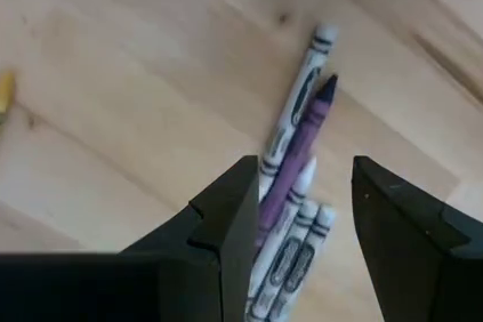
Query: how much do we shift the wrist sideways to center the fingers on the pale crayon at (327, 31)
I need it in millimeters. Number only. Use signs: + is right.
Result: 12
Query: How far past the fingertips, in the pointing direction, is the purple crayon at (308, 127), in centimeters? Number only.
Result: 6.2
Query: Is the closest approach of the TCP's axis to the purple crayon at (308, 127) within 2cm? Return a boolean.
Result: true
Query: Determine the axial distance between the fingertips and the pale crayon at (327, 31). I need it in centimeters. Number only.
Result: 7.4
